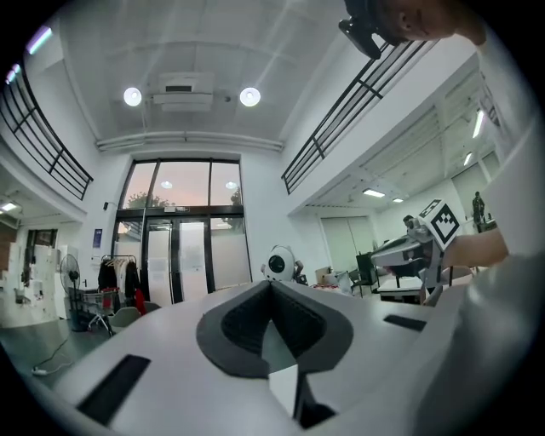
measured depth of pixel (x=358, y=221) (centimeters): 488
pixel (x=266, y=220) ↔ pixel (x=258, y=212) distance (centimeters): 30
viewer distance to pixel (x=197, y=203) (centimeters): 315
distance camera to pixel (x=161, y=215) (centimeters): 262
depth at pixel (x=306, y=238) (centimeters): 359
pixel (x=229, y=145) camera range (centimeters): 376
